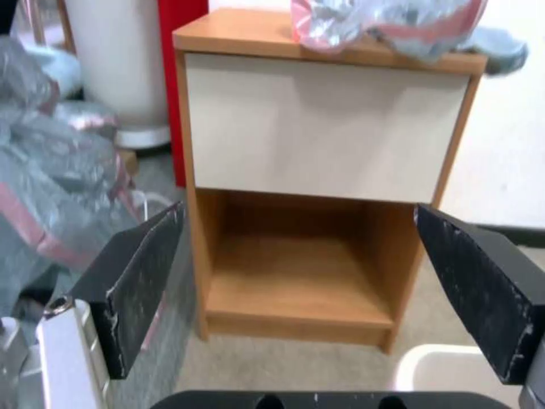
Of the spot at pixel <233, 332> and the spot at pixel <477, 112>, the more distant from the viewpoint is the spot at pixel <477, 112>.
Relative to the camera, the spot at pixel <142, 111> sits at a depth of 38.8 inches.
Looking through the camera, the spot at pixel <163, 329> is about 23.0 inches away.
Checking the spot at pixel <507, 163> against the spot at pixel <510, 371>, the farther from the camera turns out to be the spot at pixel <507, 163>.
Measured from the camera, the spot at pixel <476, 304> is 3.3 inches away.
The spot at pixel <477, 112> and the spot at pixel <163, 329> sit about 32.9 inches from each other.
